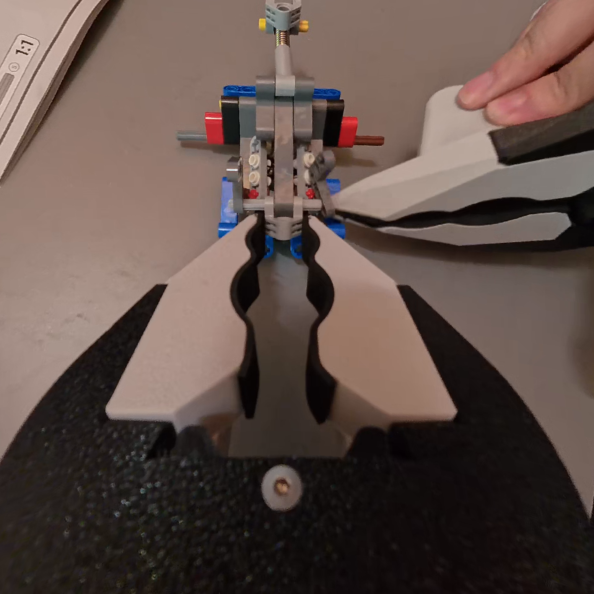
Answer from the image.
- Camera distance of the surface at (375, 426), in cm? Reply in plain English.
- The estimated depth of the surface at (375, 426) from the camera is 6.8 cm.
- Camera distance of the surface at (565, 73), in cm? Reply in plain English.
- The estimated depth of the surface at (565, 73) from the camera is 11.1 cm.
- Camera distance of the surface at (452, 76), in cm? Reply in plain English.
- The estimated depth of the surface at (452, 76) from the camera is 21.4 cm.
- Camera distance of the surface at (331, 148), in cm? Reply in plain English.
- The estimated depth of the surface at (331, 148) from the camera is 18.2 cm.
